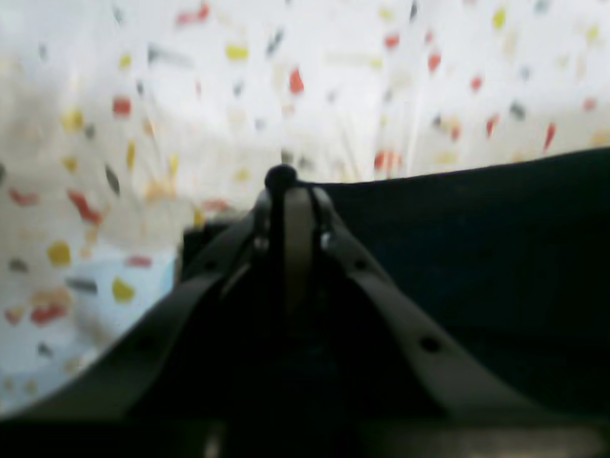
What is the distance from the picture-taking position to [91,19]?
6.88 inches

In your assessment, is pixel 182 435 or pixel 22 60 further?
pixel 22 60

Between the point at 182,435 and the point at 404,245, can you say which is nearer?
the point at 182,435

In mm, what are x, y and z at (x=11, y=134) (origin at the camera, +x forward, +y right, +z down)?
(170, -152, -49)

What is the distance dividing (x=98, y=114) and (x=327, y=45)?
125mm

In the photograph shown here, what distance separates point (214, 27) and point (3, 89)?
4.47 inches

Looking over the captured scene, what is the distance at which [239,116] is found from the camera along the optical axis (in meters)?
0.181

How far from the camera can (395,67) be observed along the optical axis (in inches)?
7.28

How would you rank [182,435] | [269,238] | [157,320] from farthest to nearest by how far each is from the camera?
[269,238] > [157,320] > [182,435]

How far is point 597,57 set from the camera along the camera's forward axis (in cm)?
19.0

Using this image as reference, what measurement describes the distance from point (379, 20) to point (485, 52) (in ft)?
0.193

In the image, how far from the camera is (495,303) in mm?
175

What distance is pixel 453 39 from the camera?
18.6cm

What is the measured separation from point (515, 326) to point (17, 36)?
0.965 ft

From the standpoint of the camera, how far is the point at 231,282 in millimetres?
82

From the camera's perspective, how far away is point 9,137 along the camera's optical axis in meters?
0.170

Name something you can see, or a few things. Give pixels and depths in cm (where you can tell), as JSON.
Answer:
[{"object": "dark t-shirt", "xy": [511, 254]}, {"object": "table", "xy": [319, 76], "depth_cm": 18.3}]

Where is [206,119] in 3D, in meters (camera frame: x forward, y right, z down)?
(0.180, -0.052, -0.057)
